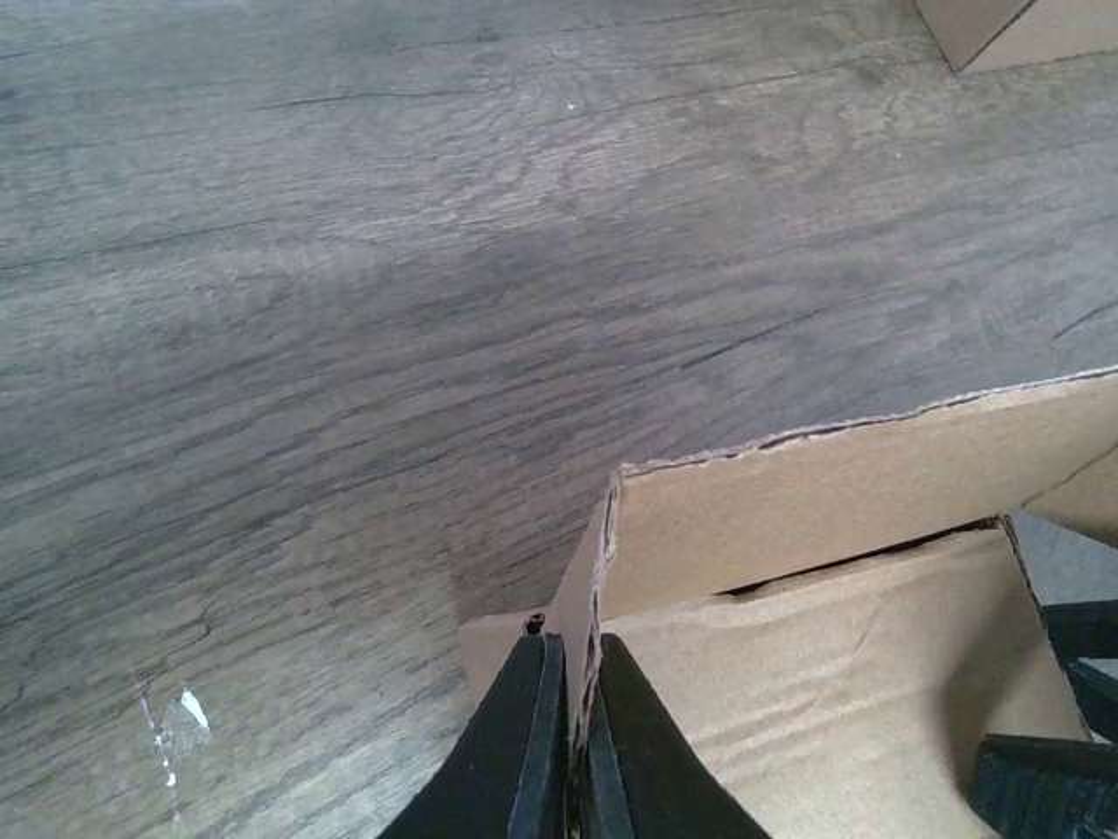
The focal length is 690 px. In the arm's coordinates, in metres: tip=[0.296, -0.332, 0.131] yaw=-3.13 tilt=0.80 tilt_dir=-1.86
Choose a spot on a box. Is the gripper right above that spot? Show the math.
Box: pixel (816, 593)
Going straight down, the gripper lands at: (456, 664)
Error right in the image ≈ 0.055 m
Error up in the image ≈ 0.013 m
Image right, in the arm's axes = (cos(yaw), sin(yaw)) = (cos(-3.13), sin(-3.13)) = (-1.000, -0.012)
Image up, in the arm's axes = (-sin(yaw), cos(yaw)) = (0.012, -1.000)
Move = error right × image right + error up × image up = 0.055 × (-1.000, -0.012) + 0.013 × (0.012, -1.000) = (-0.055, -0.014) m
Target = tip + move = (0.296, -0.332) + (-0.055, -0.014) = (0.241, -0.346) m
Distance to move = √((-0.055)² + (-0.014)²) = 0.057 m
Lined up (within 0.02 m)? 0.057 ≥ 0.02, so no
